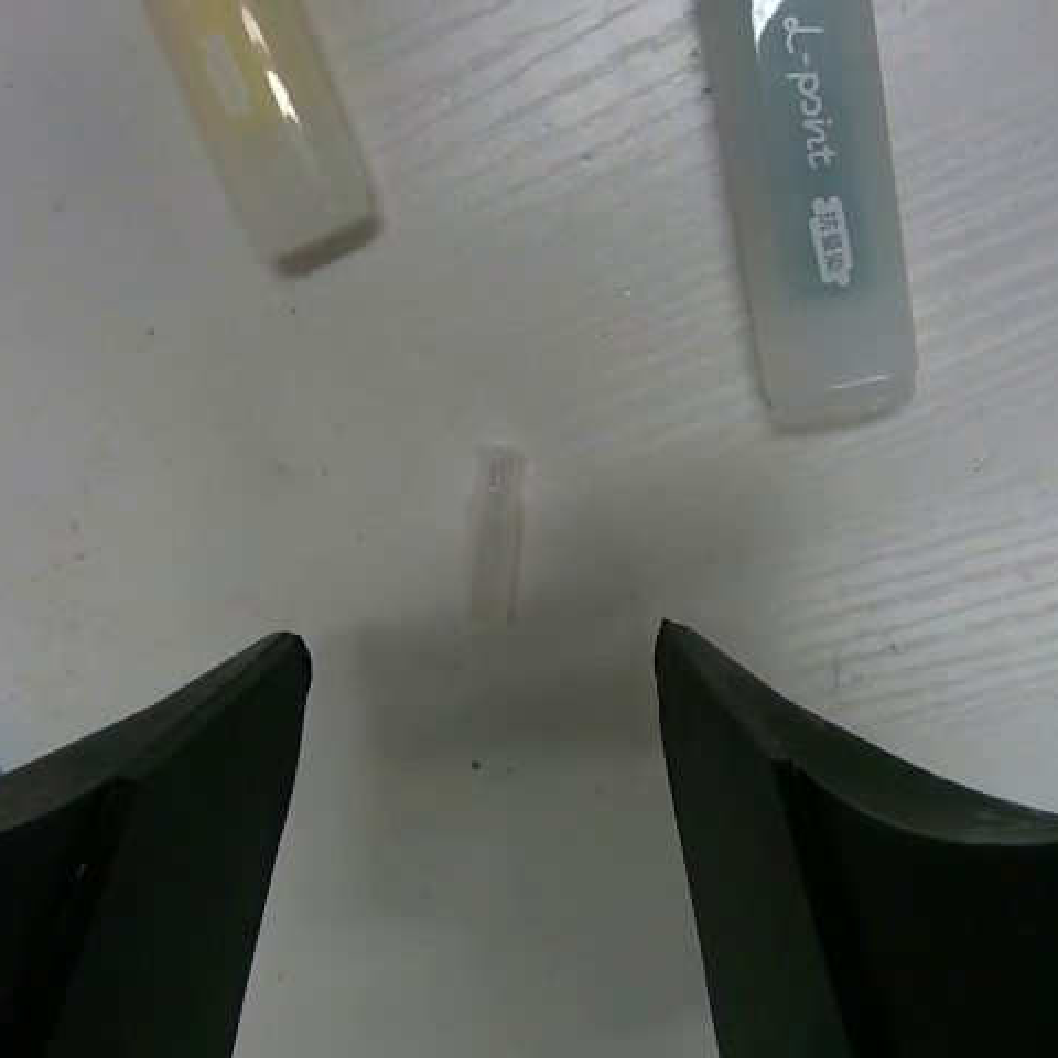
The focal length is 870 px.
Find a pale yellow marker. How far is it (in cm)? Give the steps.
Position in the image: (261, 122)
Edge pixels: (205, 144), (333, 87)
Apparent span = sqrt((333 - 205)^2 + (144 - 87)^2) = 140 px
True span: about 2.4 cm
Distance from the camera = focal length * true span / apparent span = 870 * 2.4 / 140 = 14.9 cm
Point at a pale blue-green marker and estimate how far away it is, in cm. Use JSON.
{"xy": [816, 199], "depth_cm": 13.2}
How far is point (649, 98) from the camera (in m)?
0.142
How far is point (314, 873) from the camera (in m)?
0.195
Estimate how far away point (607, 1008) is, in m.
0.191
